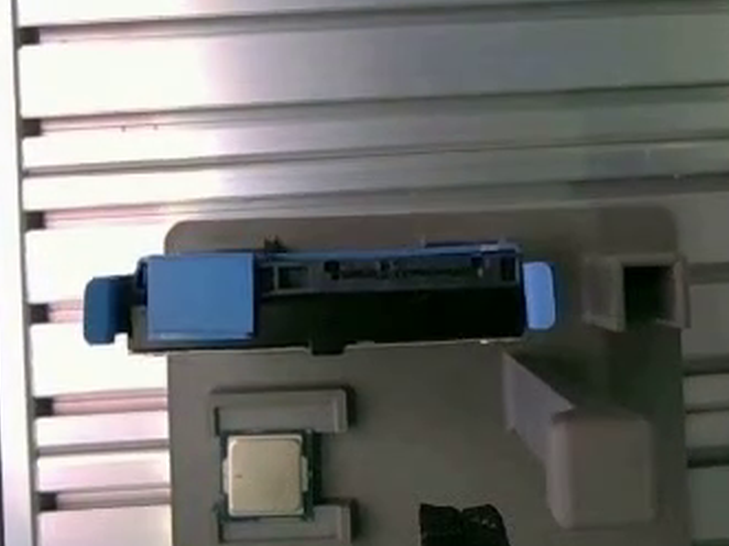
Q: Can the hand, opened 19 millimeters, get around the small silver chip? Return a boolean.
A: False
